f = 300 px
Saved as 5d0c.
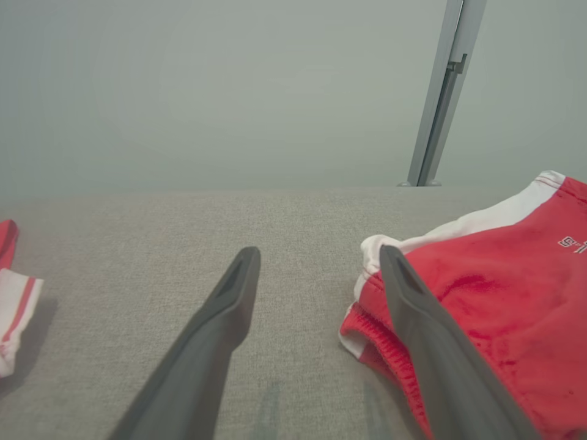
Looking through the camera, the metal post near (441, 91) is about 59.3 centimetres away.
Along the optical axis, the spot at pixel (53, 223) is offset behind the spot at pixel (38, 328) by 11.7 centimetres.
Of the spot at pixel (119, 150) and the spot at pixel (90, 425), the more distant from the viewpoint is the spot at pixel (119, 150).
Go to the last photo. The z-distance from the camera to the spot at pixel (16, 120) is 56.0 centimetres.
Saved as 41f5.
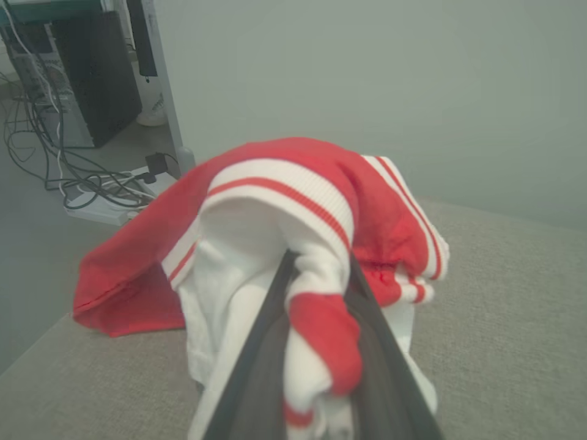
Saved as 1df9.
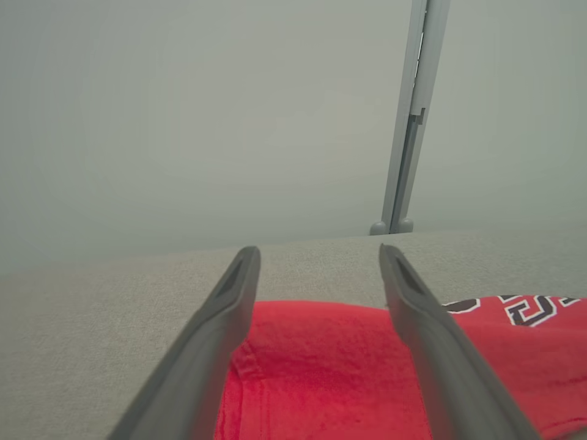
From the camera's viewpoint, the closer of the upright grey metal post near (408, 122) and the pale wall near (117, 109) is the pale wall.
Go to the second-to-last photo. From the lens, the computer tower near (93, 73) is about 134.0 centimetres away.
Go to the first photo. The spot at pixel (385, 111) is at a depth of 59.6 centimetres.
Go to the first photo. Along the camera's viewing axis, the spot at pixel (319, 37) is 52.3 centimetres out.
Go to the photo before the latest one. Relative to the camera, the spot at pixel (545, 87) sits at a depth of 43.9 centimetres.
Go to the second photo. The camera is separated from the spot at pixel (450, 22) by 44.5 centimetres.
